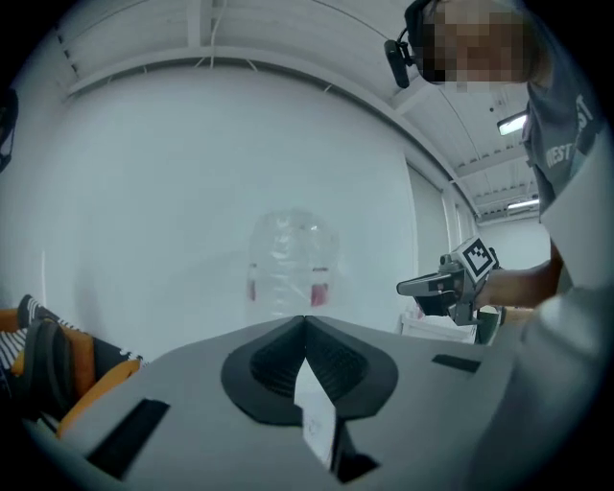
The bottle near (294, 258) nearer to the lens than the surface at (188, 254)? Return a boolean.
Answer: true
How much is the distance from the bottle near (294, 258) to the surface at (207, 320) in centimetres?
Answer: 50.7 centimetres
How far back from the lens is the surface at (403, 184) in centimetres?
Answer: 114.8 centimetres
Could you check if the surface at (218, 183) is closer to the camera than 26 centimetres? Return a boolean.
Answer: false
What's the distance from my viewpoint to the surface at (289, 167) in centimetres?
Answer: 72.5 centimetres
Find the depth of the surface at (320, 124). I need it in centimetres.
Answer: 84.9 centimetres
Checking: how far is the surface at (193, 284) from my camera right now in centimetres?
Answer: 50.7 centimetres
